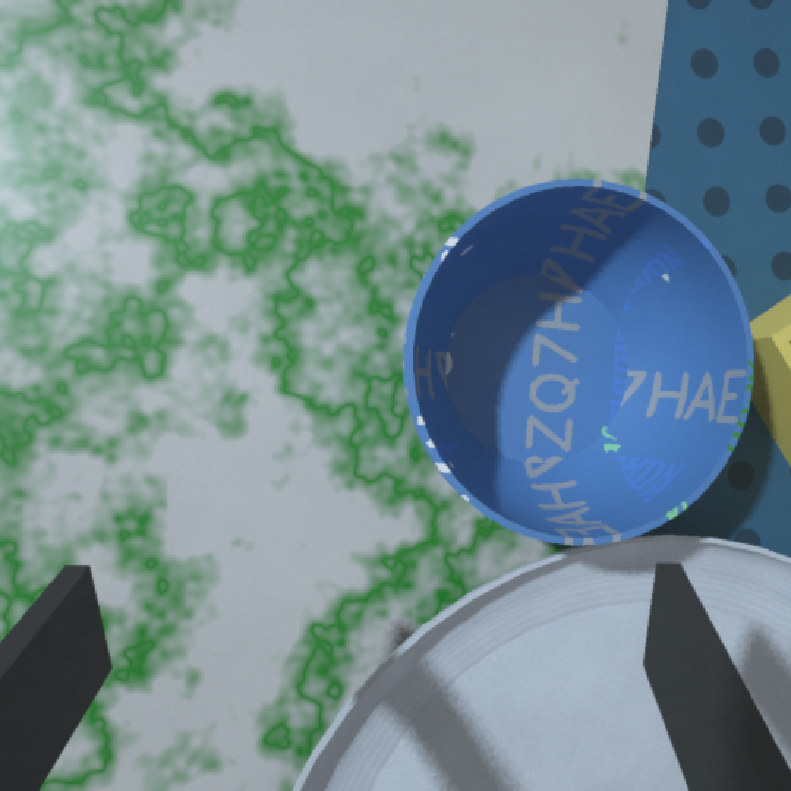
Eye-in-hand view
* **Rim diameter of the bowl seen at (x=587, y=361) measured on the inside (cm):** 7.8 centimetres
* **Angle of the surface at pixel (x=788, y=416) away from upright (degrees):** 0°
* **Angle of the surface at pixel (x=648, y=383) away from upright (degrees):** 36°
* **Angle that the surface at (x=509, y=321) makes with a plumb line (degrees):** 90°
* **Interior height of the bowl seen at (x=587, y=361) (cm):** 3.7 centimetres
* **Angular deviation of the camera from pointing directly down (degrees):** 5°
